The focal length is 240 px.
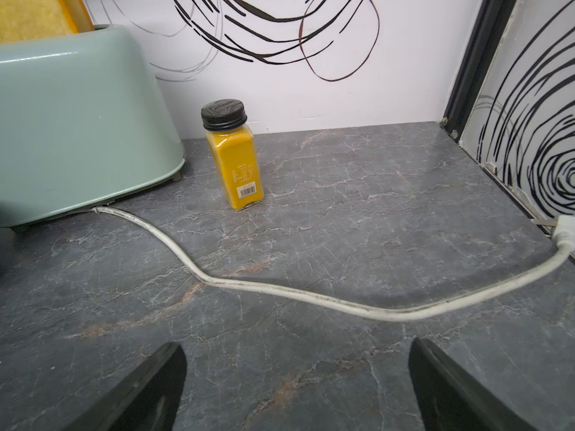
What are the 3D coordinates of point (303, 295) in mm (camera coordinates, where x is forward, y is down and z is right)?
(186, 57, 13)

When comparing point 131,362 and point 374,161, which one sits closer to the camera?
point 131,362

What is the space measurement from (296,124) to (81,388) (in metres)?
0.424

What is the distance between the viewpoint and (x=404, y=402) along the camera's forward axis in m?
0.150

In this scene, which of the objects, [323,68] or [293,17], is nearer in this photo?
[293,17]

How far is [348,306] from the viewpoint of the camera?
0.626 ft

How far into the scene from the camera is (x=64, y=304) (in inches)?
8.92

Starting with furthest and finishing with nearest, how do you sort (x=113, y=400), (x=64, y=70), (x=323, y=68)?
(x=323, y=68) > (x=64, y=70) > (x=113, y=400)

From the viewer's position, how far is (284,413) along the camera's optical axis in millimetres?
154

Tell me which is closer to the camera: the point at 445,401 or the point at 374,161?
the point at 445,401

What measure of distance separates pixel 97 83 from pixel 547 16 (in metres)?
0.510

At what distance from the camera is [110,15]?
0.377 meters

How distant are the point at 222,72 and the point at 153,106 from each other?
17.0 cm

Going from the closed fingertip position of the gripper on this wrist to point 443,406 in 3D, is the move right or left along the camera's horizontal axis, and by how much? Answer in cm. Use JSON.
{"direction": "right", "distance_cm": 4.6}

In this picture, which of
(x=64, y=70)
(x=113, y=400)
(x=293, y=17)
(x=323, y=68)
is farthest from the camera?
(x=323, y=68)

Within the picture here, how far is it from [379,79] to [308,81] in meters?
0.120

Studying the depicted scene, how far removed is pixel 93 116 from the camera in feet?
0.848

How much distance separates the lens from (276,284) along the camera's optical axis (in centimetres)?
21.9

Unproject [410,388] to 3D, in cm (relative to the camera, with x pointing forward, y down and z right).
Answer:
(15.5, 10.5, 8.1)

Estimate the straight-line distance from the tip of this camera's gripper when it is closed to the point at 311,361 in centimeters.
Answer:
9.1

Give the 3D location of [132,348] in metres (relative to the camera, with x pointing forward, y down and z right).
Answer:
(0.193, 0.096, -0.120)

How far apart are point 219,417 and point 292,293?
9.0 centimetres

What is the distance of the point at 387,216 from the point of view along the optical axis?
26.3 cm

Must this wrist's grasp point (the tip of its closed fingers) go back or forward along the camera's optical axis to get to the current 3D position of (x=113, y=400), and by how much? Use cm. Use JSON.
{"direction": "back", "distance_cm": 2.8}

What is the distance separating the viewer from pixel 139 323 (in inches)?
8.13

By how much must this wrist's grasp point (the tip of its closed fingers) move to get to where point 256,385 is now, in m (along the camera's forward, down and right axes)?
(0.071, 0.058, -0.026)

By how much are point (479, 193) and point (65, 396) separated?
418 mm
